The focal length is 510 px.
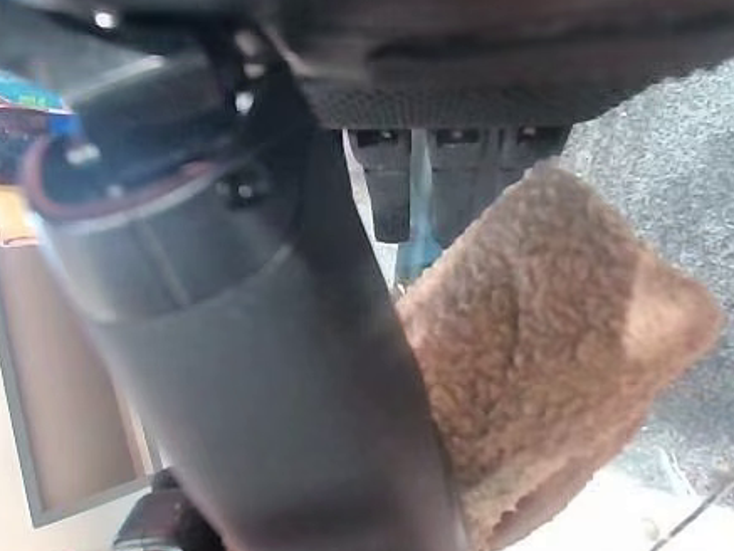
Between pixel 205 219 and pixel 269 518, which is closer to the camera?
pixel 205 219

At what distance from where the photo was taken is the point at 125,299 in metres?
0.069

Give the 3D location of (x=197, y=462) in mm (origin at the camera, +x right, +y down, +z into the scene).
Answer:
(-28, 31, 86)

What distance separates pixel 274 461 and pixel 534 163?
0.254 ft

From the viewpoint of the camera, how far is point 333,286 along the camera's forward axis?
7.7cm

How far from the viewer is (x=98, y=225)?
6.3 cm

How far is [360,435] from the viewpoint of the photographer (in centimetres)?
9.0

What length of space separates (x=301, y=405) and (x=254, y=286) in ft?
0.076

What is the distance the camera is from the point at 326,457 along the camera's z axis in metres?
0.089

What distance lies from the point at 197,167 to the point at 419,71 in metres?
0.029

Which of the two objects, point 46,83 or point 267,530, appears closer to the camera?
point 46,83

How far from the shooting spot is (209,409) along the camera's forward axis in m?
0.079

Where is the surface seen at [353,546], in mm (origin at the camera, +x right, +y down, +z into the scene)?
(-3, 53, 100)

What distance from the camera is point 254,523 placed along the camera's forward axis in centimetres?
9.4

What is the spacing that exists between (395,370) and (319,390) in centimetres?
1.6

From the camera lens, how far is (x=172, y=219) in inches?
2.51

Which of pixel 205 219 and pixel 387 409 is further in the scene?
pixel 387 409
